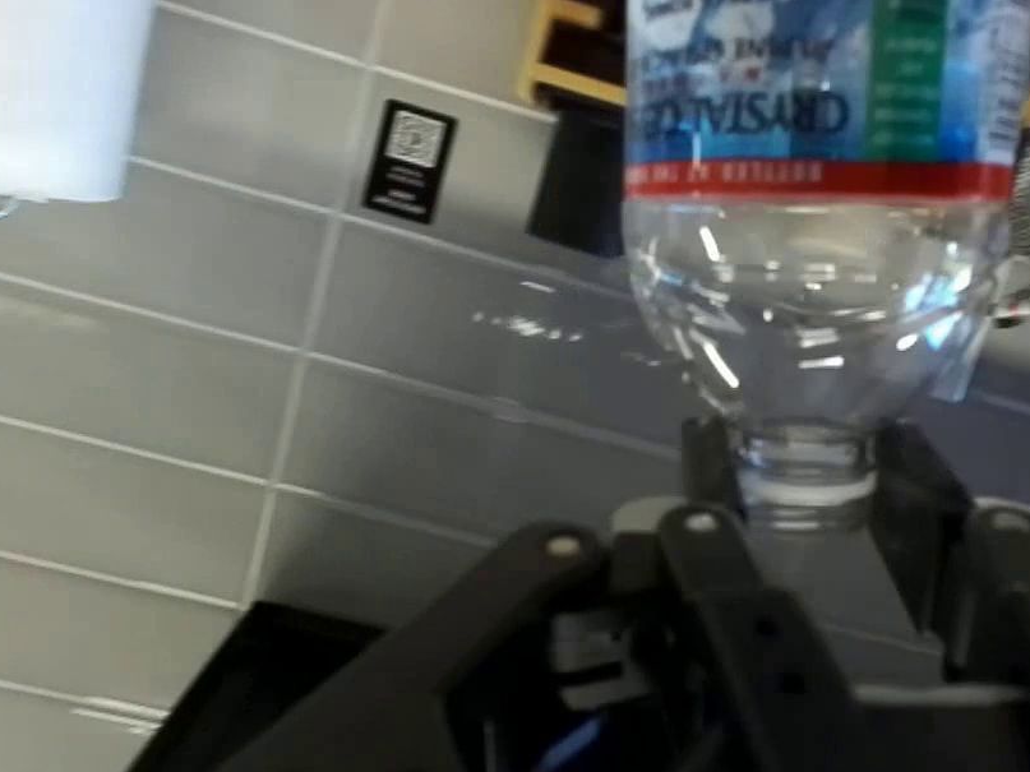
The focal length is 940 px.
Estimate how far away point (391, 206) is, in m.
0.642
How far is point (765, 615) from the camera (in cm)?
9.9
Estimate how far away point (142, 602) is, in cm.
70.0
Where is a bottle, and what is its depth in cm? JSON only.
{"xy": [832, 29], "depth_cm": 12.7}
